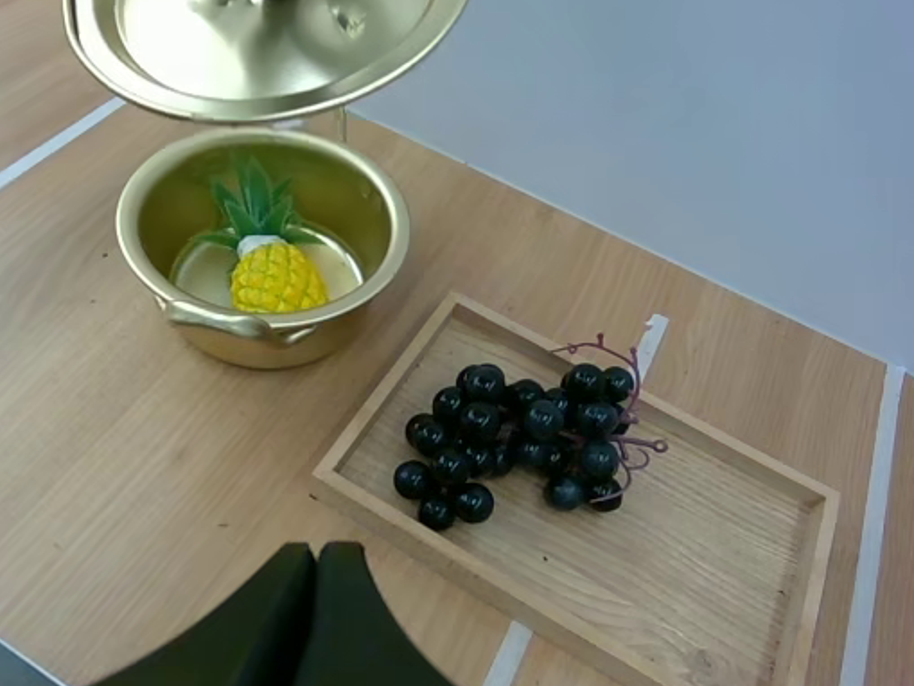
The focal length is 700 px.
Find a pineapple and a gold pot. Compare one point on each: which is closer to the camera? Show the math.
Pineapple: at (277, 279), depth ~ 39.0 cm
Gold pot: at (345, 194), depth ~ 45.7 cm
Comparison: 39.0 < 45.7
Answer: pineapple
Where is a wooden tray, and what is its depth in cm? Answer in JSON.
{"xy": [685, 593], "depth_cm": 36.9}
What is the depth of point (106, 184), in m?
0.496
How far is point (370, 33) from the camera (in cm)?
28.0
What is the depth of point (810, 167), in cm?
42.9
